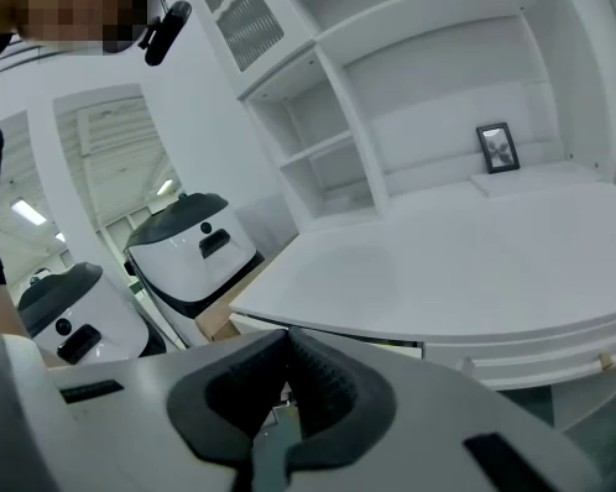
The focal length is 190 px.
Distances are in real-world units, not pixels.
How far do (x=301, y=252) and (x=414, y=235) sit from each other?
30.3 cm

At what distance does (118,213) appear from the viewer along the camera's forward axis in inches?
128.00

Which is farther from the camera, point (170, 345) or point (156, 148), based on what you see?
point (156, 148)

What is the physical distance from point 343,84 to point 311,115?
282 millimetres

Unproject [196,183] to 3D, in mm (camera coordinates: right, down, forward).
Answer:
(-876, -493, 1272)

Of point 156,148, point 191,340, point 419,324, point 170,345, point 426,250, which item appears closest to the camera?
point 419,324

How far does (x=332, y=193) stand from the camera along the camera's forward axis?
81.1 cm

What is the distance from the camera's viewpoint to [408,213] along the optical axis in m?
0.504

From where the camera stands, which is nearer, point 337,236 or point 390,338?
point 390,338

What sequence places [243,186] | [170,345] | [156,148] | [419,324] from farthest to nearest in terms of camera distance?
1. [156,148]
2. [243,186]
3. [170,345]
4. [419,324]

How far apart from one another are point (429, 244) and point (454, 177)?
422mm

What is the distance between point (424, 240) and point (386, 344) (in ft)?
0.769

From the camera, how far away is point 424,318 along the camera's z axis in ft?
0.731

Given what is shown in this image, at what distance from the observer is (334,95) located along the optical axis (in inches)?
23.22

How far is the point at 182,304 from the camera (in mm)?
688

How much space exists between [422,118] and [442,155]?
0.479 feet

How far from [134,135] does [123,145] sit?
0.256 meters

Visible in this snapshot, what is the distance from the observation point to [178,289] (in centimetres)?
67.5

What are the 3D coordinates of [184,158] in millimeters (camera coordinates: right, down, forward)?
(-954, -685, 1193)

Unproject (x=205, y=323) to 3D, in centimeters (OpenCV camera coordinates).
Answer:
(-32.6, 25.6, 53.3)

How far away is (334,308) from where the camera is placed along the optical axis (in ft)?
1.010

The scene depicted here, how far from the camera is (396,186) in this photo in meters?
0.681
